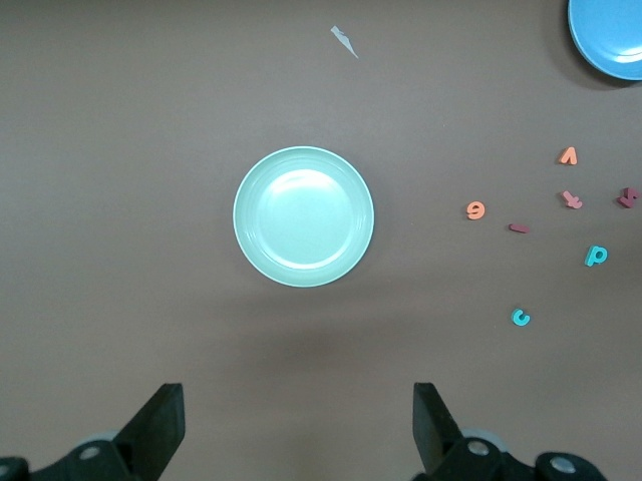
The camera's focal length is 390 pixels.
Query: What advance is still needed to bring the fingertips level with the plate @ (304, 210)? Reply in plain English.
Result: Along the gripper's pointing direction, the plate @ (304, 210) lies ahead of the fingertips by 0.407 m.
